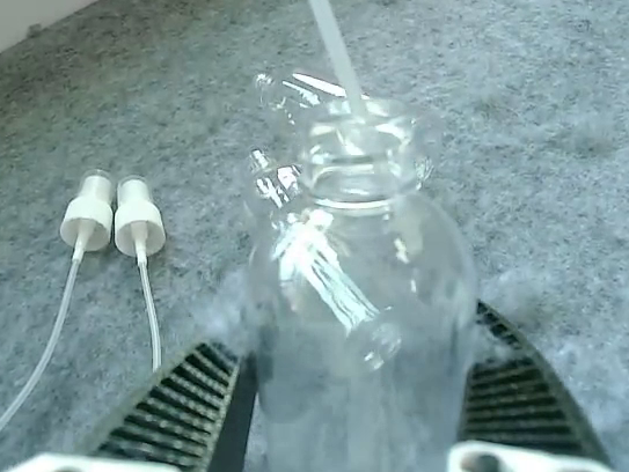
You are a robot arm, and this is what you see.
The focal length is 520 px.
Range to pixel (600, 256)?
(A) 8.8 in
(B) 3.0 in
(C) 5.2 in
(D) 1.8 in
A
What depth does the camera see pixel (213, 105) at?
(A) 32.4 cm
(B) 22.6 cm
A
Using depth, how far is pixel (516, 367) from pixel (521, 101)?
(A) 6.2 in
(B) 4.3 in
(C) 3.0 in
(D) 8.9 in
D
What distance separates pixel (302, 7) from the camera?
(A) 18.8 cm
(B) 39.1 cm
B
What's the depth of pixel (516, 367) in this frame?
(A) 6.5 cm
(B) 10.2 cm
B
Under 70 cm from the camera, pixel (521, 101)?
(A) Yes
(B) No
A
